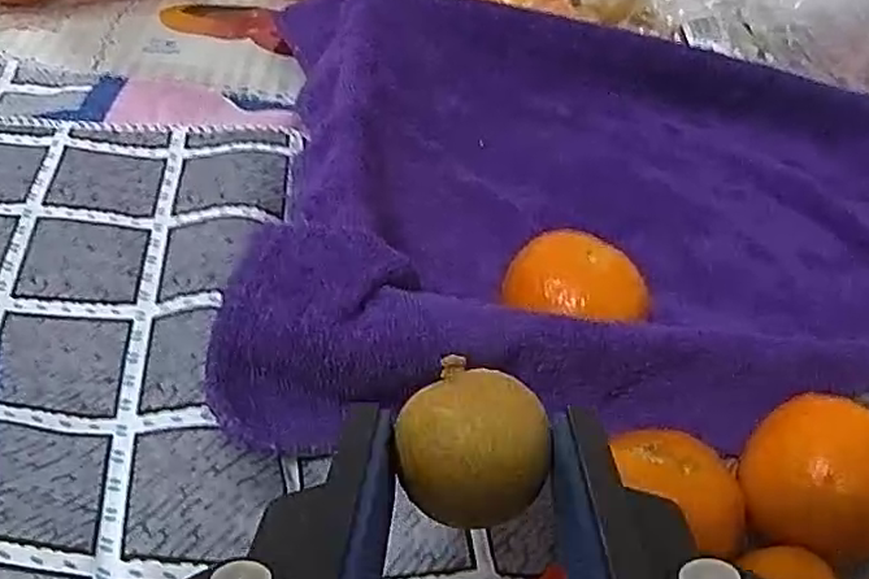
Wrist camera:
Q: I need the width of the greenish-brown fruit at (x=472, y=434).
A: 0.9in
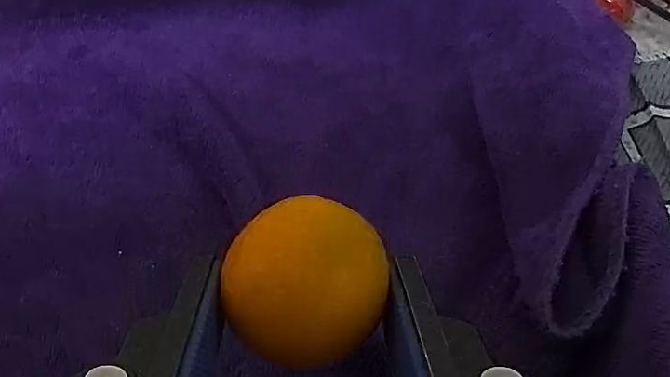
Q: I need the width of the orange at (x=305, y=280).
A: 1.3in
